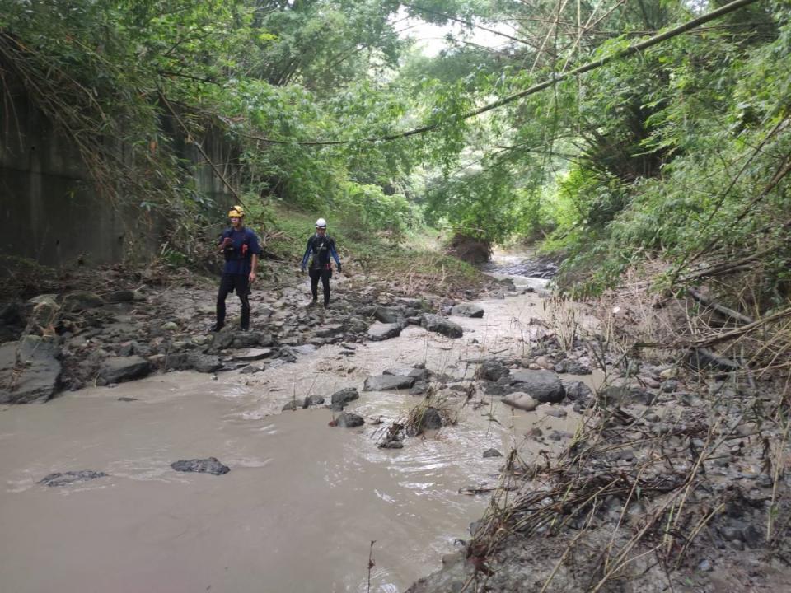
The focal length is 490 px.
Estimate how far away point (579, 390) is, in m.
5.102
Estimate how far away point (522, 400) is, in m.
4.895
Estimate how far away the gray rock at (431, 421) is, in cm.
433.6
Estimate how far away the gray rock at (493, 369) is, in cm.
574.2
